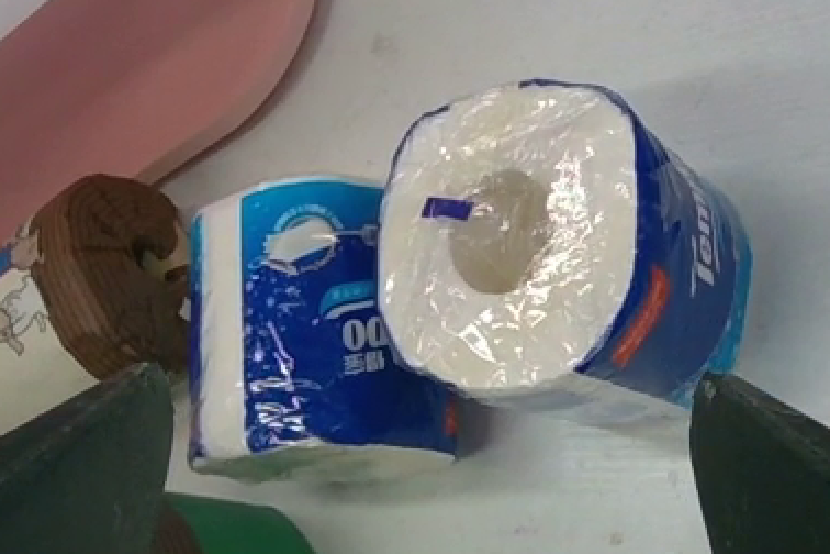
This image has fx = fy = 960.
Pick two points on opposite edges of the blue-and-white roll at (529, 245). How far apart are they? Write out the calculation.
Physical size ≈ 13.7 cm
Opposite edges: (380, 224), (749, 277)
Size in pixels = √((749 − 380)² + (277 − 224)²) = 373 px
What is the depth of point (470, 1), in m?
0.487
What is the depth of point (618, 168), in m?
0.290
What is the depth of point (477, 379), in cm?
30.0
